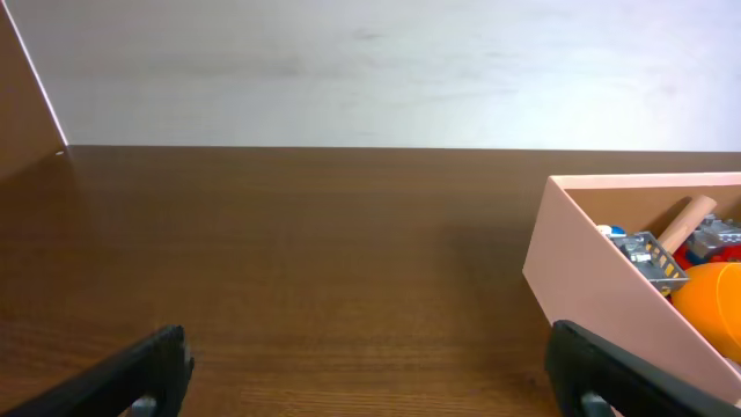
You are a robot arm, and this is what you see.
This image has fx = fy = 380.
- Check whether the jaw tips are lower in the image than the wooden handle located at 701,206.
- yes
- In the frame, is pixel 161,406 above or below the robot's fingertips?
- below
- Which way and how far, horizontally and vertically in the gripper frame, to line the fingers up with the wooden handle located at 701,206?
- right 267 millimeters, then down 58 millimeters
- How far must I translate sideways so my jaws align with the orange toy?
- right 199 millimeters
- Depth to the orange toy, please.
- 221 millimeters
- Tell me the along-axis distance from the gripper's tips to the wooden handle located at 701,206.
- 201 millimeters
